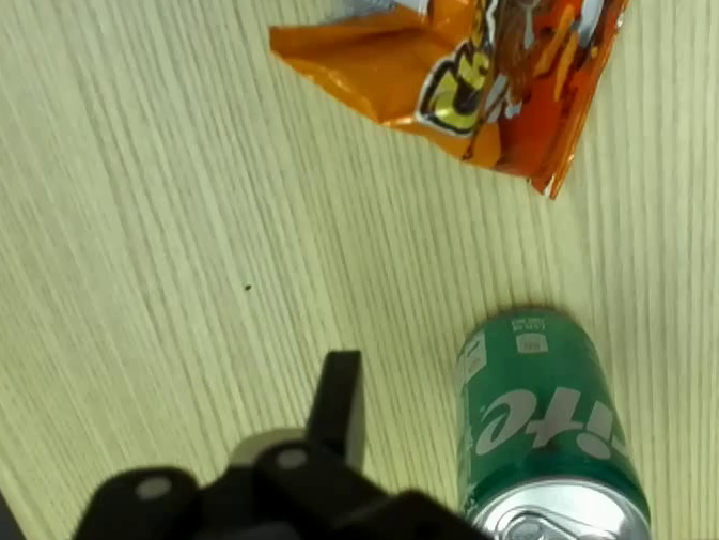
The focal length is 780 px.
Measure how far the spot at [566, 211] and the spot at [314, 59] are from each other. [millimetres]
124

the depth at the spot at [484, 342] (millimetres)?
289

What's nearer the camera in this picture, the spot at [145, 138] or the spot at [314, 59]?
spot at [314, 59]

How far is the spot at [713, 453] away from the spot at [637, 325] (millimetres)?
75

